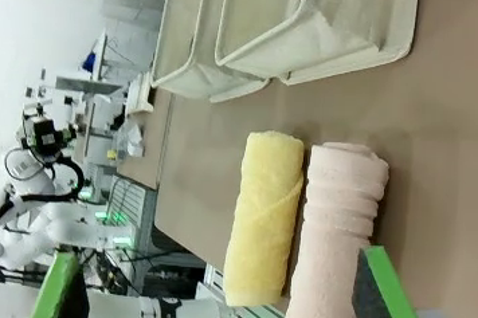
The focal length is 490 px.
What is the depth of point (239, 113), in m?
0.863
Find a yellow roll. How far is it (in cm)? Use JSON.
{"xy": [271, 171], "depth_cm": 59.5}
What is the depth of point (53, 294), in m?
0.112
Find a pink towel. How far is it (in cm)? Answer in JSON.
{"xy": [345, 175], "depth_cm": 44.5}
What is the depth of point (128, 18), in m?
5.029
